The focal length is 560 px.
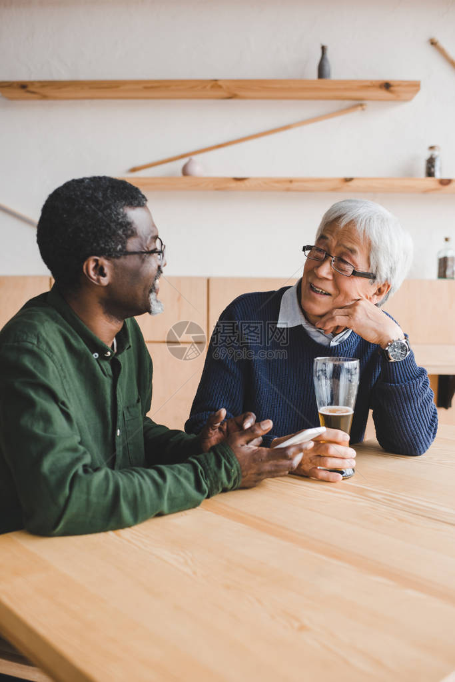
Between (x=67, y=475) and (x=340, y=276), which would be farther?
(x=340, y=276)

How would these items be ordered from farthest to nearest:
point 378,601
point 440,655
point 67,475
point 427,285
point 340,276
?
point 427,285 → point 340,276 → point 67,475 → point 378,601 → point 440,655

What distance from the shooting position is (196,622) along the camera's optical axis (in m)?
0.56

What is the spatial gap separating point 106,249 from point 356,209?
686mm

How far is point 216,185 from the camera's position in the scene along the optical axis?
3258 mm

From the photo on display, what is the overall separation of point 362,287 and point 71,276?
2.52ft

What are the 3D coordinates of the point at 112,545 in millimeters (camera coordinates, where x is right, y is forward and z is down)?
(-154, 751, 275)

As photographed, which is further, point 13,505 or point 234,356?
point 234,356

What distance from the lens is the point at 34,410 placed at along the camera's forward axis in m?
0.83

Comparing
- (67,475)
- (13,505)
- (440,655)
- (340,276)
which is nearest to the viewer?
(440,655)

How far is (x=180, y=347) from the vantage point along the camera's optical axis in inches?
112

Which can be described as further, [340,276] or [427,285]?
[427,285]

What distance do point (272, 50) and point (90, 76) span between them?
1.11 m

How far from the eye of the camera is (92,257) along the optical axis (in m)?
1.09

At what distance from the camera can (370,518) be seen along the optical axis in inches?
33.9

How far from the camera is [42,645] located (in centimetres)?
54

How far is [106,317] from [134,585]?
0.62m

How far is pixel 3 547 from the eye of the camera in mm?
754

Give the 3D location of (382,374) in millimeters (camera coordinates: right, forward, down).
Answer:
(381, 1375, 82)

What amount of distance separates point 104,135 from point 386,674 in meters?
3.45

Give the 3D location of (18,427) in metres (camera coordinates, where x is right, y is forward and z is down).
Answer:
(-0.31, 0.82, 0.13)

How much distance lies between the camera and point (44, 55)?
11.2 ft

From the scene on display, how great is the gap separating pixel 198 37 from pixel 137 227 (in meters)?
2.75
